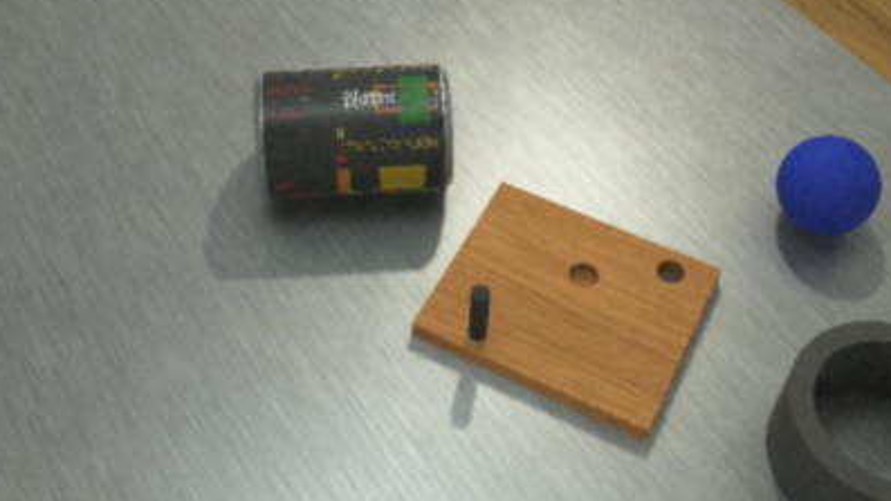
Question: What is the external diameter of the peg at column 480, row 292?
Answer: 10 mm

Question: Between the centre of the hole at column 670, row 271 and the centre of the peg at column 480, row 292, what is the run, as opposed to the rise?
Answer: 116 mm

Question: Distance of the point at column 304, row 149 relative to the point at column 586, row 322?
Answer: 180 mm

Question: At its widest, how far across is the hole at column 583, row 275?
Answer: 17 mm

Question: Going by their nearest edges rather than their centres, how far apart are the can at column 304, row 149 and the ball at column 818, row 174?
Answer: 184 mm

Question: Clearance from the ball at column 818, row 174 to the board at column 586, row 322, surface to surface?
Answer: 53 mm

